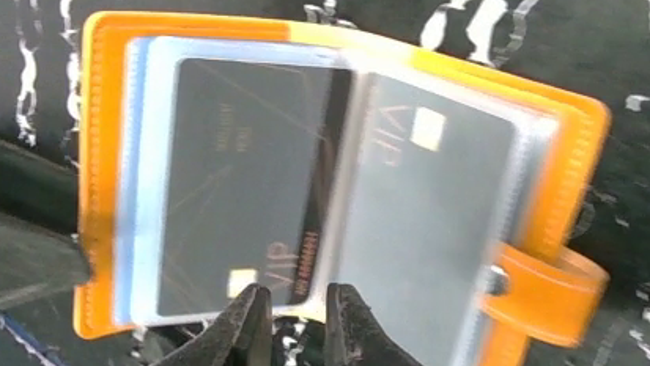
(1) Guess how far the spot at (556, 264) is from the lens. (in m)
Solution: 0.18 m
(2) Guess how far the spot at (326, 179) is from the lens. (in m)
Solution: 0.22 m
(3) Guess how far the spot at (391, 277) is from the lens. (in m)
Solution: 0.21 m
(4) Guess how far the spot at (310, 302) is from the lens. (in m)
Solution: 0.23 m
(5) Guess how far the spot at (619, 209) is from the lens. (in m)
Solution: 0.18 m
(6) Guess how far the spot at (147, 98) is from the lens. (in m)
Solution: 0.19 m
